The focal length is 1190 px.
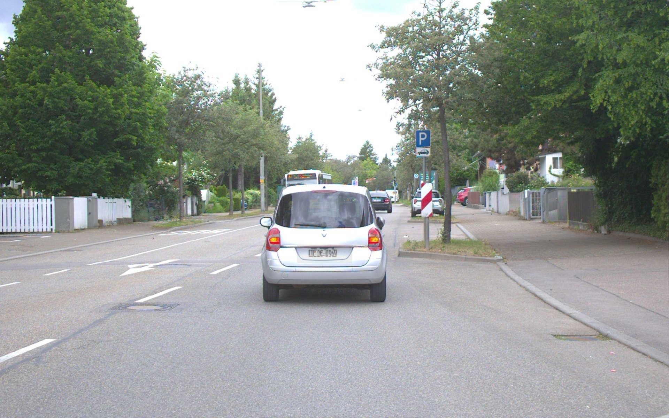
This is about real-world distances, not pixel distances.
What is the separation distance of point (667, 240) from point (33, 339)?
17.8 m

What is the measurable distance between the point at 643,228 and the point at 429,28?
7.25 metres

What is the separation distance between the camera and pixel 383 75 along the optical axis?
2809cm

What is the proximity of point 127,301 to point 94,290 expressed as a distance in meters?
2.52

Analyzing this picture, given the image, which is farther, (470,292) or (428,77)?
(428,77)

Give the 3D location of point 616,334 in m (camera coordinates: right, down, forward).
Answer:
(2.98, 1.36, 12.52)

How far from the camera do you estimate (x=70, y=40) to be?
161 ft

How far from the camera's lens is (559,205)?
43336mm

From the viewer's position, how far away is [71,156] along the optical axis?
1874 inches

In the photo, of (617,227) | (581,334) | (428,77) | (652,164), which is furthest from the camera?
(617,227)

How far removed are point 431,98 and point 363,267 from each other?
11.6m

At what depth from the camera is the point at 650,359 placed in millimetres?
10939

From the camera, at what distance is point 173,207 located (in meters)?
64.5

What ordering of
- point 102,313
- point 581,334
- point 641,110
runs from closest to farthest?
1. point 581,334
2. point 102,313
3. point 641,110

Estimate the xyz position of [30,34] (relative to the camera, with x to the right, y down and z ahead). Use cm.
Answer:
(-1200, -673, 4751)

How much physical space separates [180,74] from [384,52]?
38170 mm

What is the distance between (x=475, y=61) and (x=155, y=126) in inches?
974

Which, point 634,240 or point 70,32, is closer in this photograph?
point 634,240

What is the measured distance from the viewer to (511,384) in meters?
9.48

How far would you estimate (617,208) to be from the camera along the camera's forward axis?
31.2 m

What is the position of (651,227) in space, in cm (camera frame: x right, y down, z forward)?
(768, 56, 2870)

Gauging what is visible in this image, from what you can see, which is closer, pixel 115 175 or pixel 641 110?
pixel 641 110

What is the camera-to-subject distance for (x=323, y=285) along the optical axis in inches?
588
